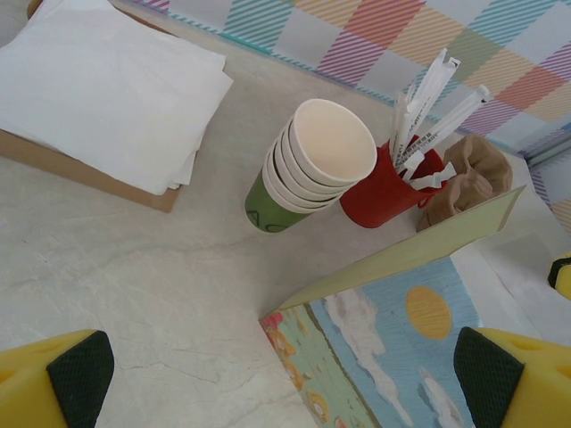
With respect to the paper bag at (393,339), where is the red cup in depth from the camera: closer or farther?
=> farther
Must the napkins at (98,89) go left or right to be in the horizontal centre of the picture?
=> right
Is the gripper to the right of the red cup? True or false?
=> false
What is the camera-frame offset (left/right, up/down, forward/back) of the napkins at (98,89) relative to the paper bag at (393,339)?
=> 10.2 in to the left, then 8.2 in up, then 5.4 in forward
in the picture, is the napkins at (98,89) down or up relative to the red cup?
=> up
